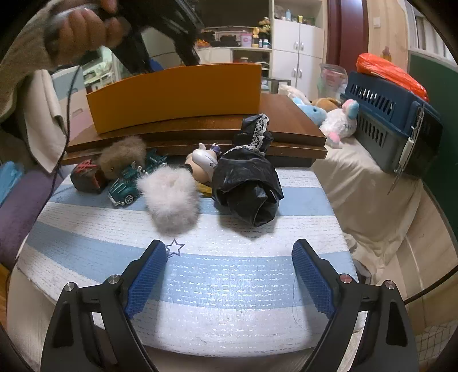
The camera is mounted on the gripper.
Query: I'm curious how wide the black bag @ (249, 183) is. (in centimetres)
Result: Approximately 4.7 centimetres
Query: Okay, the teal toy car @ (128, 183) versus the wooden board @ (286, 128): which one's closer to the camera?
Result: The teal toy car
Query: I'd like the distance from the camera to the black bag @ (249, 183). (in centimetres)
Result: Approximately 11.5 centimetres
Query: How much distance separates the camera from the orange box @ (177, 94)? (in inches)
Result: Approximately 7.1 inches
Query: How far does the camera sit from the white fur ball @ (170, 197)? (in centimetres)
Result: Approximately 12.0 centimetres
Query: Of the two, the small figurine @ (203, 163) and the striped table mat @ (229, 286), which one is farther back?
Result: The small figurine
